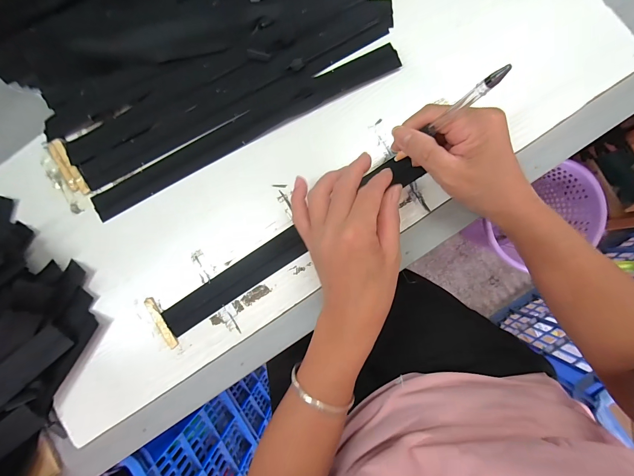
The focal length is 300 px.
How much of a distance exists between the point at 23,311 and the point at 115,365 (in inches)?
3.91

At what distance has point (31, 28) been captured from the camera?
0.313 meters

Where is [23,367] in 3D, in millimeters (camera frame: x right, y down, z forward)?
(-291, 129, 299)

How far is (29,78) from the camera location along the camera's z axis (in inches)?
13.35

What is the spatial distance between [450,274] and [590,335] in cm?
74.5

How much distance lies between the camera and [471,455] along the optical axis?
227 millimetres

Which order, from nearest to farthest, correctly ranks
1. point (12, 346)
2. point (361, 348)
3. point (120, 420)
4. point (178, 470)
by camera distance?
point (361, 348)
point (12, 346)
point (120, 420)
point (178, 470)

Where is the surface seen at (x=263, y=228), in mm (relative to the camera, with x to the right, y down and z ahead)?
(-56, -10, 316)

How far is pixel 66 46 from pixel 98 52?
0.033 metres

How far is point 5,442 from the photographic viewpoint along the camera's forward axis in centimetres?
30.0

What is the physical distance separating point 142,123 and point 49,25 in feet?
0.432

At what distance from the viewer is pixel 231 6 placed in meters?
0.303

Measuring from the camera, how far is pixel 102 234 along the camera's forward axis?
1.069ft

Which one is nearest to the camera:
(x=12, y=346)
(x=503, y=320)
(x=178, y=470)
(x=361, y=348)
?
(x=361, y=348)

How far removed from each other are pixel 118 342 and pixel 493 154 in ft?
1.315

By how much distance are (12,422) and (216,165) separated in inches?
12.93

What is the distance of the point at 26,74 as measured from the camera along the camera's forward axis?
0.337m

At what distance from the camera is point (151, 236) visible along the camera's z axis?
322mm

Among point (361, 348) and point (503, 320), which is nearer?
point (361, 348)

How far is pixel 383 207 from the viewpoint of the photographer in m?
0.261

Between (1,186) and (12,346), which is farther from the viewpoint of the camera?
(1,186)

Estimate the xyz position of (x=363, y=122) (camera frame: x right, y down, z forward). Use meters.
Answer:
(0.048, -0.118, 0.308)

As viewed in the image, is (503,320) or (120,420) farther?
(503,320)
